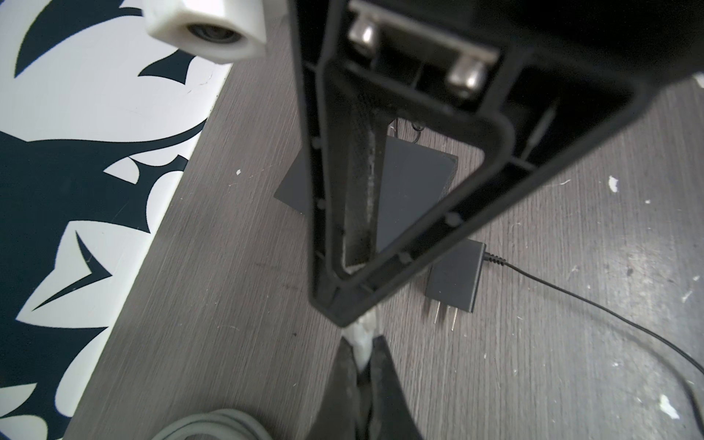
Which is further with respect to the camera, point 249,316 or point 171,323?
point 171,323

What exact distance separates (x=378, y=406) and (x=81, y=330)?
0.455m

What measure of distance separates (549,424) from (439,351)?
2.94 inches

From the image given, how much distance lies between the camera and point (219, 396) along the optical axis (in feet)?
0.779

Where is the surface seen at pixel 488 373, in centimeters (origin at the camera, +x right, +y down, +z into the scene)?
(9.3, 11.1, 18.0)

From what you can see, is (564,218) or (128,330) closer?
(564,218)

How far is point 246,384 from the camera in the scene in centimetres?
23.3

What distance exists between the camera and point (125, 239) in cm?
34.7

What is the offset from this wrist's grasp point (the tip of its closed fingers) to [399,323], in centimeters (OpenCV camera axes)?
(3.3, 3.9, 11.4)

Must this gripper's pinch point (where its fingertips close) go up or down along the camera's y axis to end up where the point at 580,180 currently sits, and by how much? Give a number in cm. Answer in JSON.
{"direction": "up", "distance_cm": 7.3}

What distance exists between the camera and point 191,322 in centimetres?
27.8

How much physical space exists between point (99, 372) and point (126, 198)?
0.205 m

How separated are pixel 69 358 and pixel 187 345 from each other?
18.8 centimetres

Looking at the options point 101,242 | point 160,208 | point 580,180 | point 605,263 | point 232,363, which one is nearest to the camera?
point 605,263

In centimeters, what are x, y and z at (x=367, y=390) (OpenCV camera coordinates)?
(0.2, 4.9, 7.2)

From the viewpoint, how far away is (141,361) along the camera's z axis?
0.926 feet

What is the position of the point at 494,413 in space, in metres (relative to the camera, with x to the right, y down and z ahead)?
(0.092, 0.133, 0.171)

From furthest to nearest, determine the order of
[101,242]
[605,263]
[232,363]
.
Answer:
[101,242] → [232,363] → [605,263]

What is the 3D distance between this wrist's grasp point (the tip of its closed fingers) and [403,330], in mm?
125

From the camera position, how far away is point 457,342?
0.629 feet

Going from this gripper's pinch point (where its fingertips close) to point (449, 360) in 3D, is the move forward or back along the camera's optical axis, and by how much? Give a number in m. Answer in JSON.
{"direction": "forward", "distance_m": 0.095}

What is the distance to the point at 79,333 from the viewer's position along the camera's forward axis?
0.315 m

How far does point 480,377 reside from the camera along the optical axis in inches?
7.10

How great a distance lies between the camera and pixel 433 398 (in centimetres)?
18.5

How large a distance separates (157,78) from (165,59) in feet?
0.102

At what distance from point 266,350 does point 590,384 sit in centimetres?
25.4

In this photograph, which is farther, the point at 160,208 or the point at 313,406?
the point at 160,208
